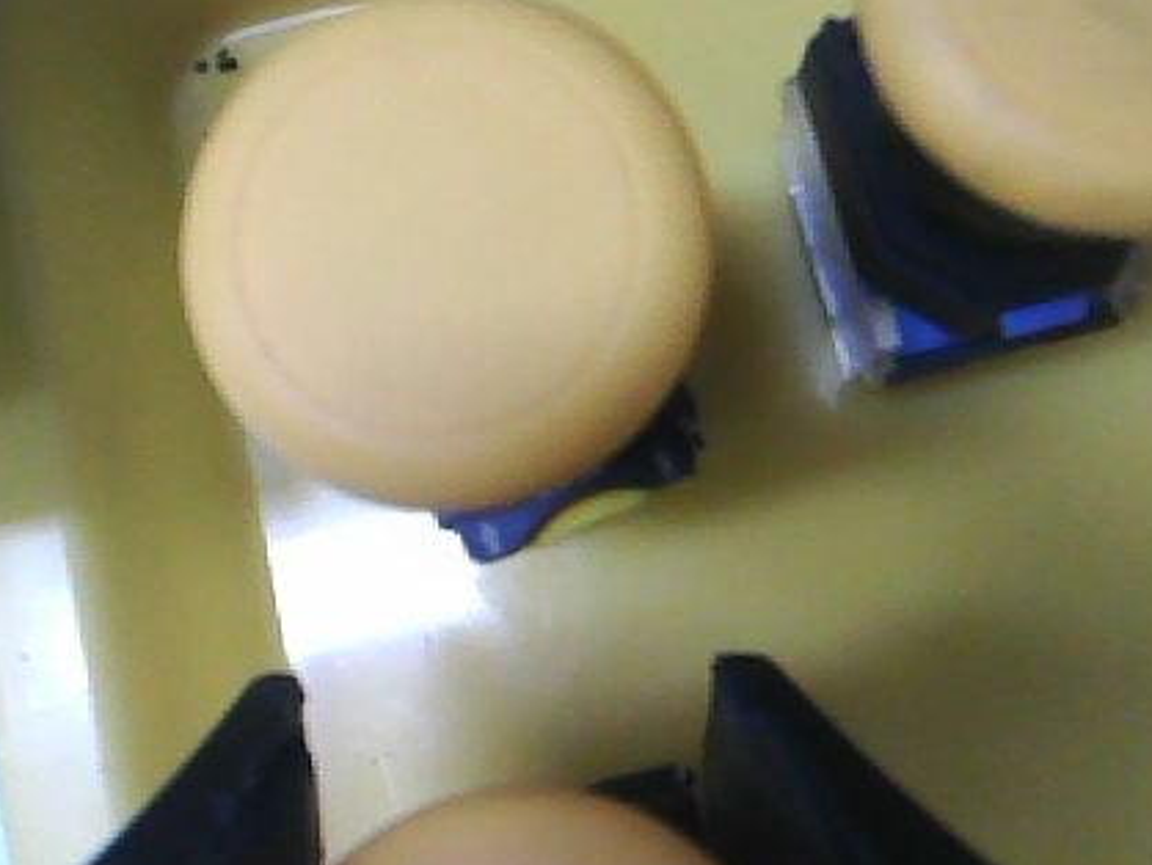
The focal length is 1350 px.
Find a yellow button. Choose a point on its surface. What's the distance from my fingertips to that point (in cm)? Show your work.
Where the fingertips would meet: at (533, 775), depth ≈ 11.7 cm
Yellow button: at (447, 230), depth ≈ 9.7 cm
Forward = object depth - fingertip depth = 9.7 - 11.7 = -2.0 cm
Right of the fingertips ≈ -0.7 cm
Down from the fingertips ≈ -4.4 cm
Straight-line distance = √(forward² + right² + down²) = √((-2.0)² + (-0.7)² + (-4.4)²) = 4.9 cm
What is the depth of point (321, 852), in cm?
10.8
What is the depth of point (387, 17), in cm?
10.1
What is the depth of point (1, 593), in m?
0.146
